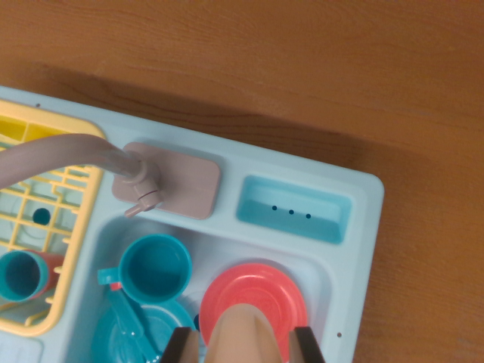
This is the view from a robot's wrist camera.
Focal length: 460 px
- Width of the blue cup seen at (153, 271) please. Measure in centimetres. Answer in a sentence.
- The real width of the blue cup seen at (153, 271) is roughly 5.9 cm.
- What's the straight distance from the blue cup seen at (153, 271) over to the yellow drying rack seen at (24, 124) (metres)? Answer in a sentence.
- distance from the blue cup seen at (153, 271) to the yellow drying rack seen at (24, 124) is roughly 0.171 m
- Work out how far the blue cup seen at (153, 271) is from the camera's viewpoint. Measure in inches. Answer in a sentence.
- In camera coordinates, the blue cup seen at (153, 271) has a depth of 16.7 in.
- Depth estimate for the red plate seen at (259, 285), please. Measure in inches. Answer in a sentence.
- The distance between the lens and the red plate seen at (259, 285) is 16.9 in.
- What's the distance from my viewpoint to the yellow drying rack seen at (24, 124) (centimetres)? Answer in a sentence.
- The distance from the camera to the yellow drying rack seen at (24, 124) is 40.2 cm.
